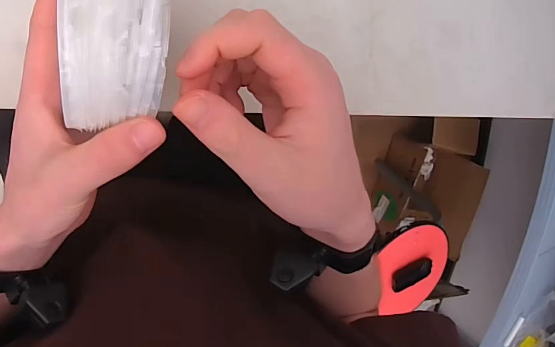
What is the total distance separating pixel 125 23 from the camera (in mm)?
151

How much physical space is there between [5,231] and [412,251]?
855 millimetres

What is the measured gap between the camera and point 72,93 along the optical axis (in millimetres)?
155

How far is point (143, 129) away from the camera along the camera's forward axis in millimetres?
180

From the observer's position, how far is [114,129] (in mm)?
179

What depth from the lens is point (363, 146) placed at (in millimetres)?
1365

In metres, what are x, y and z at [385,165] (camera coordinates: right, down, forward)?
(0.358, -0.019, 1.333)

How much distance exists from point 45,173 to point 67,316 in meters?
0.122

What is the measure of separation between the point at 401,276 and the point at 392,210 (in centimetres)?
37.7

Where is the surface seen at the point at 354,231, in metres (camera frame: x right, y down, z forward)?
(0.049, 0.036, 0.254)

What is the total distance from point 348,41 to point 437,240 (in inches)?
28.94

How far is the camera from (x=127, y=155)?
0.182 m

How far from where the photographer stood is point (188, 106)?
172 millimetres

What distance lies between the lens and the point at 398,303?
3.085 ft

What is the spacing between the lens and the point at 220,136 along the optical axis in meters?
0.183

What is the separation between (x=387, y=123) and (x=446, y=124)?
22.2 cm

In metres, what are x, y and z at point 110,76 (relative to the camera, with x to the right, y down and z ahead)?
(-0.069, -0.040, 0.158)

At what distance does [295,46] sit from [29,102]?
0.470 feet
